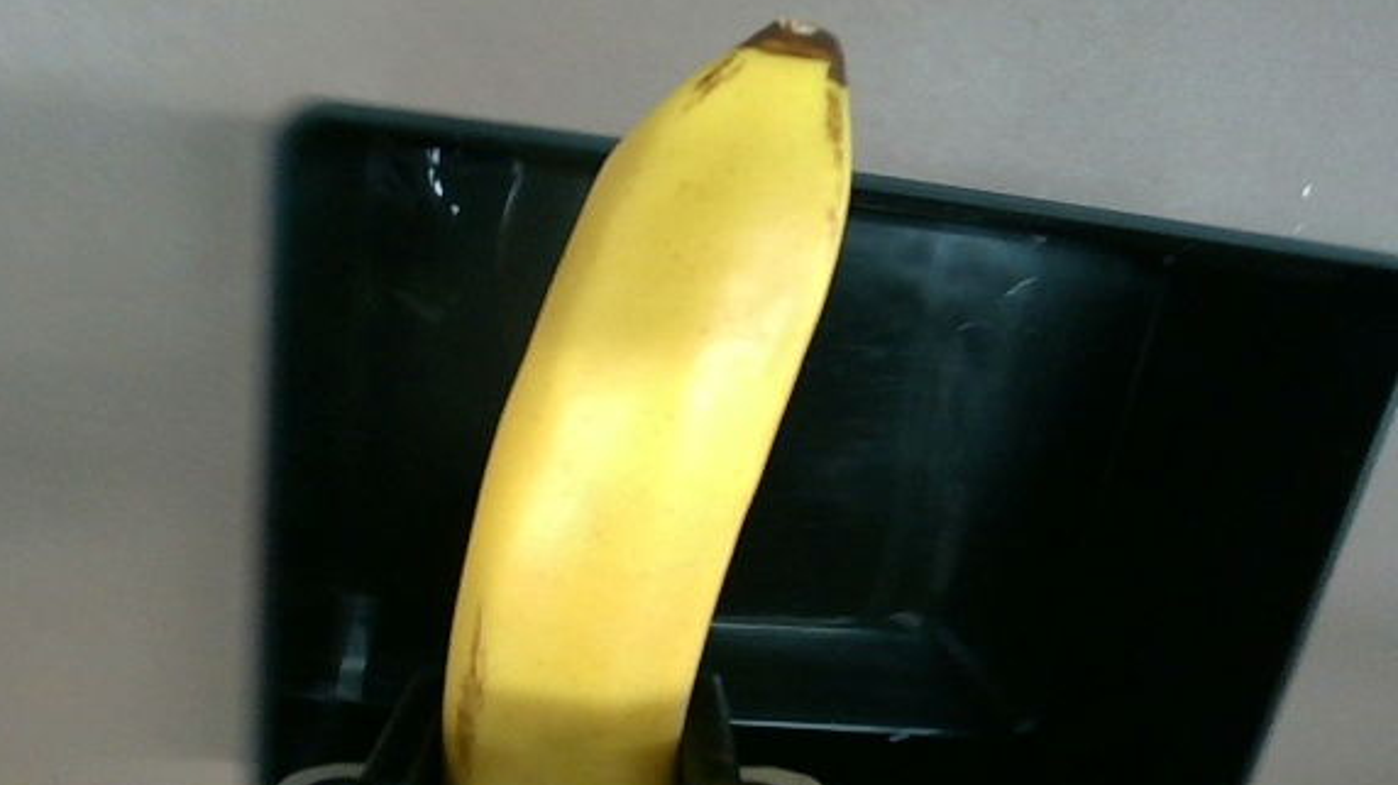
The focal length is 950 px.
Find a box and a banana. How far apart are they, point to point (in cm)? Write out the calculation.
Box: at (1008, 514), depth ≈ 38.4 cm
Banana: at (641, 514), depth ≈ 11.9 cm
Gap across the image ≈ 15.7 cm
Depth gap = 38.4 - 11.9 = 26.5 cm
Total distance = √(gap across the image² + depth gap²) = √(15.7² + 26.5²) = 30.8 cm
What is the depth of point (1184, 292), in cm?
35.4
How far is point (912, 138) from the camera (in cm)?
33.5
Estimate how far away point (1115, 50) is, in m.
0.33
